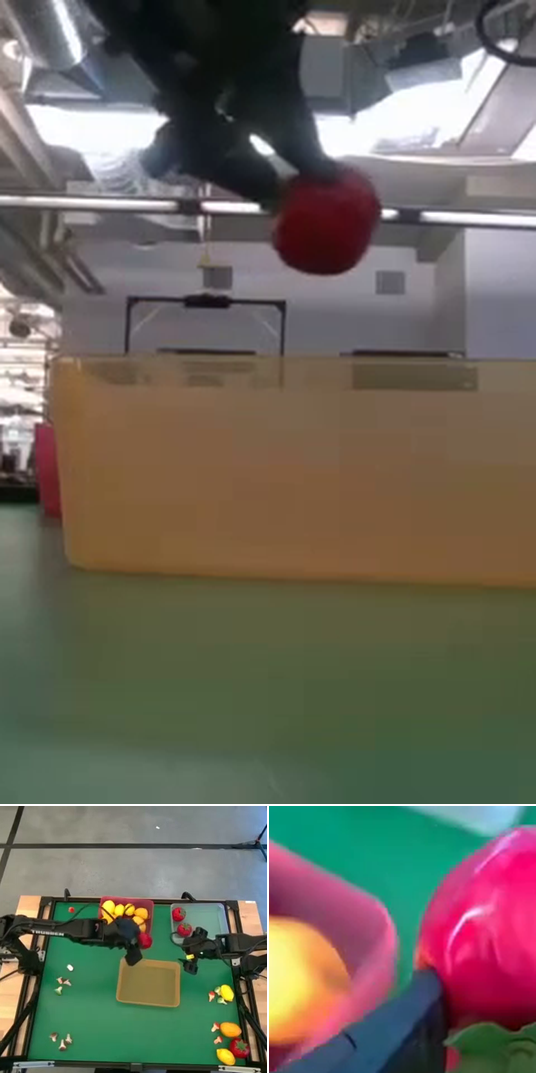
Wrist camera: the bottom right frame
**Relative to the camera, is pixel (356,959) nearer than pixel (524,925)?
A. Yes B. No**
B.

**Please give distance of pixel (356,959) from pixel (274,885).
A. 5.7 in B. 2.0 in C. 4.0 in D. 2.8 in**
D.

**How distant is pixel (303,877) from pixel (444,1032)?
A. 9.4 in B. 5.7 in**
A.

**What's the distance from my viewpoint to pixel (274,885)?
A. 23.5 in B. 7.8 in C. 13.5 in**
C.

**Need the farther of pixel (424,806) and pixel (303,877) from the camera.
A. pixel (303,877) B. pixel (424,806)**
B.

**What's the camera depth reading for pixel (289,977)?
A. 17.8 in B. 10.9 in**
B.

